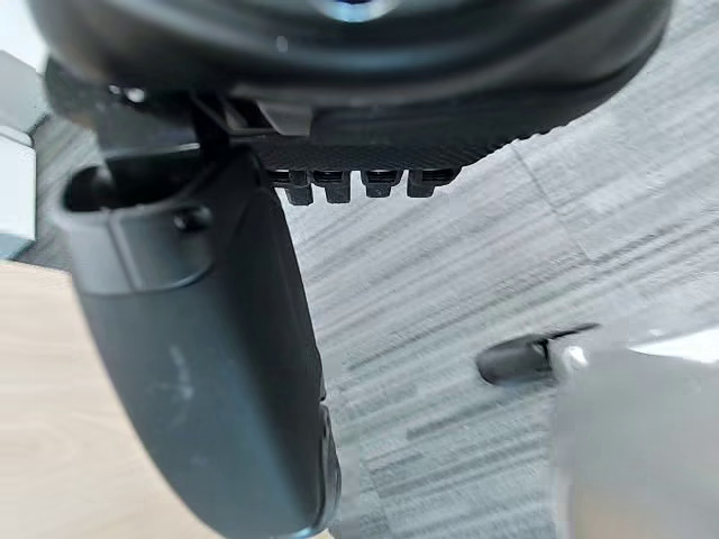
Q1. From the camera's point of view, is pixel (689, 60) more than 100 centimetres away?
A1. no

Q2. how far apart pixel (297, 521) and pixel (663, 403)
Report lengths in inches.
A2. Close to 7 inches.

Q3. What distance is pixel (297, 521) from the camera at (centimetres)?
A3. Approximately 9 centimetres.

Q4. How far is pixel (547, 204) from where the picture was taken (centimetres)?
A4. Estimated at 57 centimetres.

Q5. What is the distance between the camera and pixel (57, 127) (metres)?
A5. It's roughly 1.31 metres from the lens.

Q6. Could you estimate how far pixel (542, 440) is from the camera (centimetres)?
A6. Depth: 52 centimetres.

